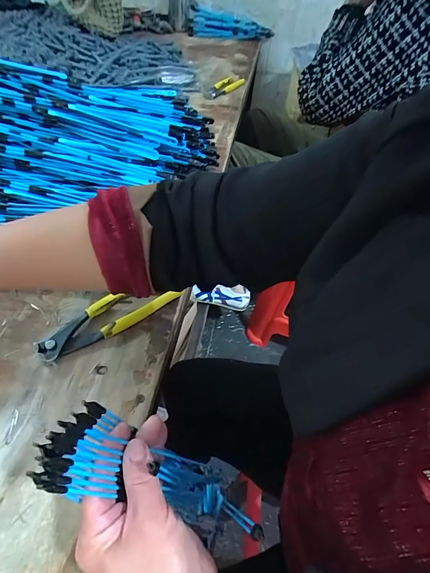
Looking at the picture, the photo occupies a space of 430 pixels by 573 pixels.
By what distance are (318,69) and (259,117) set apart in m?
0.337

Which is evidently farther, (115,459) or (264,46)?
(264,46)

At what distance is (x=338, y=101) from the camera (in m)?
0.702

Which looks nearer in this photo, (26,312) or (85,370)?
(85,370)

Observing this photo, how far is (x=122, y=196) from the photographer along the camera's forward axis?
0.832 ft

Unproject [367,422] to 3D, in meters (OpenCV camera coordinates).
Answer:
(0.089, 0.080, 0.193)

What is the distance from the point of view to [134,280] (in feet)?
0.904

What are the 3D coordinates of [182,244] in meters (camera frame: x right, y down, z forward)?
(-0.026, -0.033, 0.259)

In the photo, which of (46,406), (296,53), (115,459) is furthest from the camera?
(296,53)

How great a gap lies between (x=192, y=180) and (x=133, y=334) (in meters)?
0.182

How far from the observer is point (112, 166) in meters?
0.416

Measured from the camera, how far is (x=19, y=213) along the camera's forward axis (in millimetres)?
392

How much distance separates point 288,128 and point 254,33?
0.439 meters

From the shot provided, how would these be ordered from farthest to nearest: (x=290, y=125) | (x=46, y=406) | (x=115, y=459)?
(x=290, y=125), (x=46, y=406), (x=115, y=459)

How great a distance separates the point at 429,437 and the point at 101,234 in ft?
0.780

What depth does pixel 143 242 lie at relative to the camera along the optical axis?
9.74 inches

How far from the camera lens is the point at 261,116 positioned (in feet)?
3.394

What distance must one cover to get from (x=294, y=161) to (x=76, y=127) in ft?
1.078

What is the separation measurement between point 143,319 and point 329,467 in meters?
0.233

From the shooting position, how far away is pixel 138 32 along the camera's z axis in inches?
44.23

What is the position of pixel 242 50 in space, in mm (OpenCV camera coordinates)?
(93, -797, 1111)

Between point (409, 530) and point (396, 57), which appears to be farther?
point (396, 57)

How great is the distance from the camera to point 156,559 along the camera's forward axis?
0.614 feet
